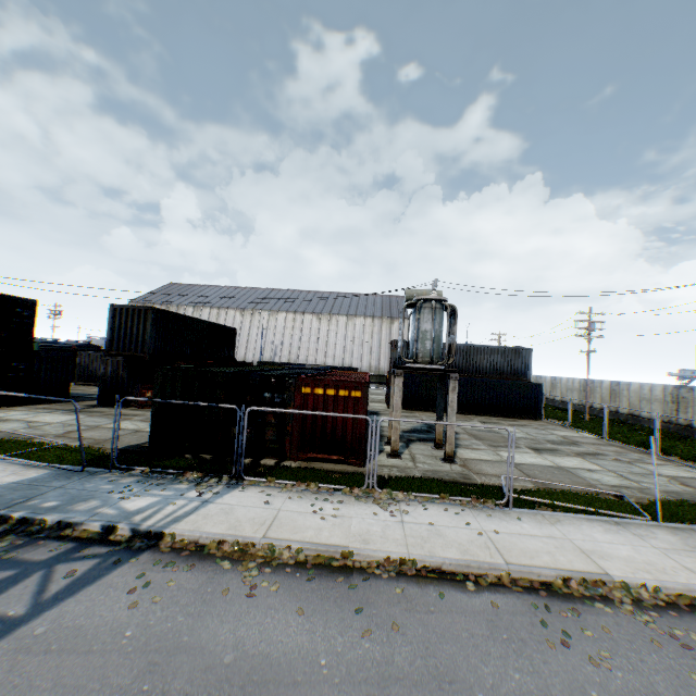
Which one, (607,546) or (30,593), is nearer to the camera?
(30,593)

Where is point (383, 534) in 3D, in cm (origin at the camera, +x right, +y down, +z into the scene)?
(76, 402, 751)

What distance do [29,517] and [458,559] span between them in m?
8.79

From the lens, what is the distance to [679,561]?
7219 millimetres

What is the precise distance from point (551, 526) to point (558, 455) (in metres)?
9.17

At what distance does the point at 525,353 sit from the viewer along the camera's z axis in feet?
101

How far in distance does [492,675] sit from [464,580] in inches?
79.1

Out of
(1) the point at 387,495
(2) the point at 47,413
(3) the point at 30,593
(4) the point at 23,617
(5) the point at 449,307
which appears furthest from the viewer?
(2) the point at 47,413

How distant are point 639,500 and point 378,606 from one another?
34.7 feet

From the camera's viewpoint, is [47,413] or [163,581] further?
[47,413]

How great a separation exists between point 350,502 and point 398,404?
5468 mm

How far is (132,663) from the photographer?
4.25m

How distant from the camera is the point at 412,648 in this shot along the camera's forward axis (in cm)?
477

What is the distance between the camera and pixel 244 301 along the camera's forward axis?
61.8m

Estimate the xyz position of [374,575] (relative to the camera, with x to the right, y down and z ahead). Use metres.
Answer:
(0.49, 4.16, 6.35)

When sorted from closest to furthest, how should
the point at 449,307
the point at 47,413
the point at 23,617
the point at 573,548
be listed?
the point at 23,617
the point at 573,548
the point at 449,307
the point at 47,413

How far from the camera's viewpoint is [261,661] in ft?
14.5

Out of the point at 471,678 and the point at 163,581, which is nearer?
the point at 471,678

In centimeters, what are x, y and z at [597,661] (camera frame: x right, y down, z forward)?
(342, 430, 477)

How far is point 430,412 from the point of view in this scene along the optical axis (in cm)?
2828

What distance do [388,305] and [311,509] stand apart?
55.9 meters

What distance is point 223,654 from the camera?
448 centimetres

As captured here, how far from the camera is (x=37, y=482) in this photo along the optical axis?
9008 millimetres
